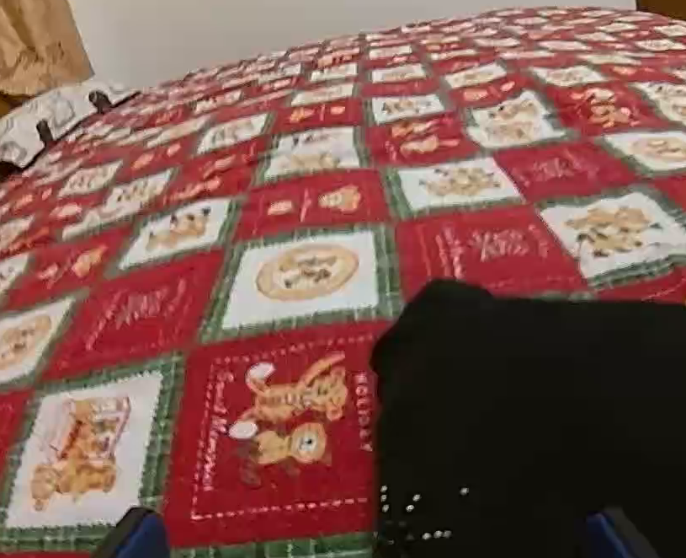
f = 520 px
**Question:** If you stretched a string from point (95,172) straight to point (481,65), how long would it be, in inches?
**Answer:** 21.2 inches.

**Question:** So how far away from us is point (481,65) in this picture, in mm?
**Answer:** 668 millimeters.

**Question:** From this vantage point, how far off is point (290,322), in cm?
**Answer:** 23.1 centimeters.

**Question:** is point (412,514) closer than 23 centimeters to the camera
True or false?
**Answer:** True.

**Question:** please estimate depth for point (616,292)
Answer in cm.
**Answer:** 21.2 centimeters.

